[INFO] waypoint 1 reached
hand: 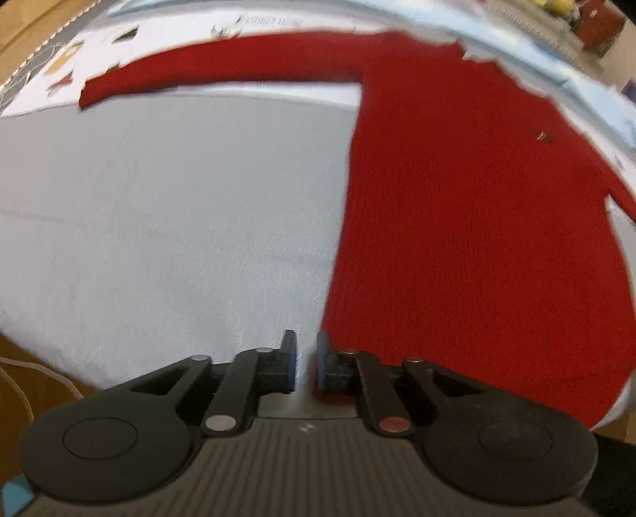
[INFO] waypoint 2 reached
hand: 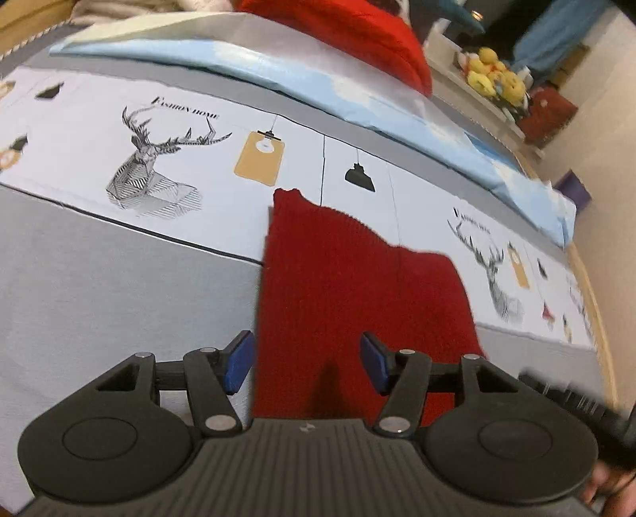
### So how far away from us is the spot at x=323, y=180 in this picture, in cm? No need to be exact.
Its depth is about 44 centimetres.

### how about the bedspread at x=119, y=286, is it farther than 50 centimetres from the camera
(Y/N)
N

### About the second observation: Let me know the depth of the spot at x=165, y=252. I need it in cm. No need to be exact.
Approximately 28 centimetres.

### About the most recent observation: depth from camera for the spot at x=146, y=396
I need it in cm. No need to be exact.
The camera is 7 centimetres from the spot at x=146, y=396.

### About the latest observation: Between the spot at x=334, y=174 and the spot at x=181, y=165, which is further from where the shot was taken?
Looks like the spot at x=334, y=174.

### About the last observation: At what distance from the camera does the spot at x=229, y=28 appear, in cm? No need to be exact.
The depth is 51 centimetres.

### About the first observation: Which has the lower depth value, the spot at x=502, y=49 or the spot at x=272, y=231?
The spot at x=272, y=231 is nearer the lens.

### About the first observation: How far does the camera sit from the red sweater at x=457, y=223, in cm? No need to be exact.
Around 27 centimetres.

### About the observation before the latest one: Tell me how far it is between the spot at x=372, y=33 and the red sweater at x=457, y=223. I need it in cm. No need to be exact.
Roughly 40 centimetres in a straight line.

